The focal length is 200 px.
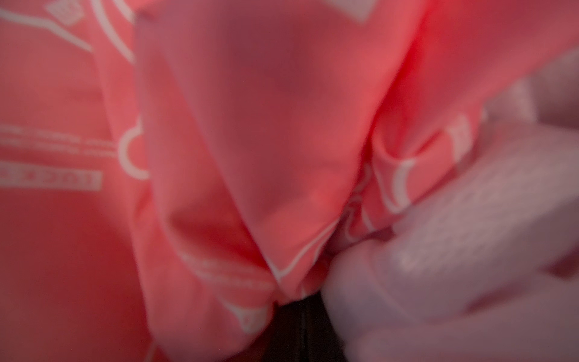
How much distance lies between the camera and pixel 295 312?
0.070 metres

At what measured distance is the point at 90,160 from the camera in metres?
0.067

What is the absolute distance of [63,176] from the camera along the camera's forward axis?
0.063 metres

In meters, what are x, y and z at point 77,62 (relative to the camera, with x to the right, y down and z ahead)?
(-0.076, -0.034, 0.069)

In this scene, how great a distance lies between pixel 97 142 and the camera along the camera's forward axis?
6.8cm

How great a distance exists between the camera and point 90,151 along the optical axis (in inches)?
2.64

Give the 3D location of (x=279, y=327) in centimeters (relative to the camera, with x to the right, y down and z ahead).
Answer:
(-0.6, 4.7, 6.5)

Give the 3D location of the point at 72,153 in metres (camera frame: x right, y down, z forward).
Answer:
(-0.073, -0.005, 0.065)

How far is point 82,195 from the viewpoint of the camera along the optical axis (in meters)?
0.065

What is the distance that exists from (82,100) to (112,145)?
17mm

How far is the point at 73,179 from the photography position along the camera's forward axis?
0.064 metres

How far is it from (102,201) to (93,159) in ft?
0.045

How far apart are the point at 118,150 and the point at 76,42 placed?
0.041 meters

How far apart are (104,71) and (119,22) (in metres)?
0.016

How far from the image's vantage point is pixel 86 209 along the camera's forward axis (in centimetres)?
6.5

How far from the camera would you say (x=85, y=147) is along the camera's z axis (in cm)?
6.7
